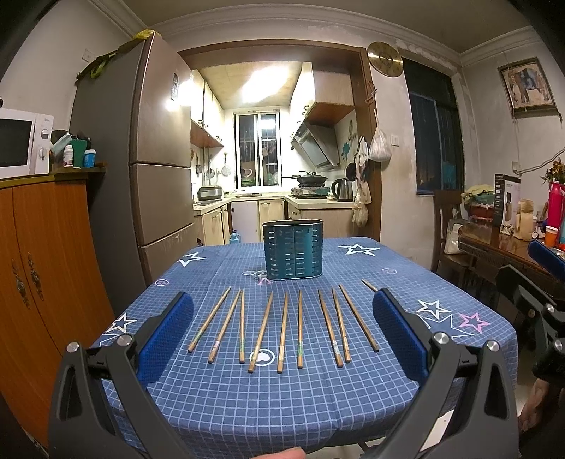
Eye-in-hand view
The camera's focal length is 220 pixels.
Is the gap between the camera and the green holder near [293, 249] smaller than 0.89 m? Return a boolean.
true
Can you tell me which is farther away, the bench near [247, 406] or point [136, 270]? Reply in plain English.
Between the bench near [247, 406] and point [136, 270], the greater distance from the camera belongs to point [136, 270].
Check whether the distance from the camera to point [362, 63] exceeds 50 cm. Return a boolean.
true
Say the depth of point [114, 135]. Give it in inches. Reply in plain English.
Measured from the camera, point [114, 135] is 26.1 in away.
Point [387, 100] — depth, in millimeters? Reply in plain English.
Relative to the camera, point [387, 100] sits at a depth of 1315 mm.
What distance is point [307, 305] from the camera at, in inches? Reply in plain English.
The distance between the lens and point [307, 305] is 16.3 in.
